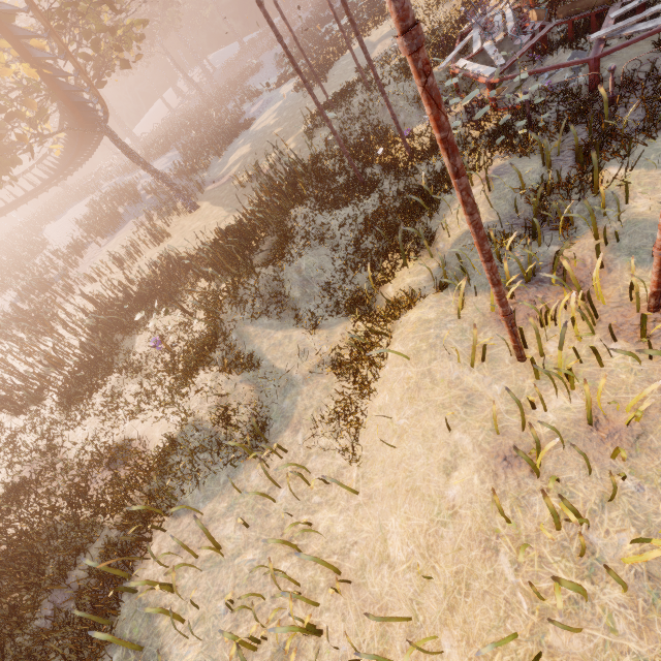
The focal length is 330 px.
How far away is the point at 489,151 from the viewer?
36.0ft

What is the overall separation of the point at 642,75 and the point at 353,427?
1180 centimetres

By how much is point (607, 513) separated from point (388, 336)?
16.2 ft

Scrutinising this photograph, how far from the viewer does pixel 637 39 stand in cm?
839

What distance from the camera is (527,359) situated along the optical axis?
6215 mm

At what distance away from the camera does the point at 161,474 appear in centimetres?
812

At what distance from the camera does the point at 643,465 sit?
4.37 metres

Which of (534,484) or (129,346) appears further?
(129,346)

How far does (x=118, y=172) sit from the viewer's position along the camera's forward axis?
4266 centimetres

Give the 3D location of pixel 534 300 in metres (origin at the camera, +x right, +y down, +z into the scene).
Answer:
(4.19, -0.63, 6.79)

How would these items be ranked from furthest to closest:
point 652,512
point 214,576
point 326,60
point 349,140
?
1. point 326,60
2. point 349,140
3. point 214,576
4. point 652,512

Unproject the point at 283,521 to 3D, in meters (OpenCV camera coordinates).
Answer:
(-1.03, 4.16, 7.21)

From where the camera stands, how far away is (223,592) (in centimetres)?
648

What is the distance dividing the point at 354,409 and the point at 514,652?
471 centimetres

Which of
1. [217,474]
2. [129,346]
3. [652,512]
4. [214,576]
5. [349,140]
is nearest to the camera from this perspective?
[652,512]

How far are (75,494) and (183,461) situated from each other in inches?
142

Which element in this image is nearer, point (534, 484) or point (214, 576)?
point (534, 484)

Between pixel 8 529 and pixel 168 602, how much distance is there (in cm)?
693

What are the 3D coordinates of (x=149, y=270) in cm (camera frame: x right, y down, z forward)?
(-957, -319, 1745)

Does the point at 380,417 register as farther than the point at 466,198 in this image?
Yes

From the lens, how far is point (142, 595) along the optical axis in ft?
20.1

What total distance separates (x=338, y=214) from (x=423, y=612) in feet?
38.0

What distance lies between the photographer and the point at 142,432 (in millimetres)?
10258
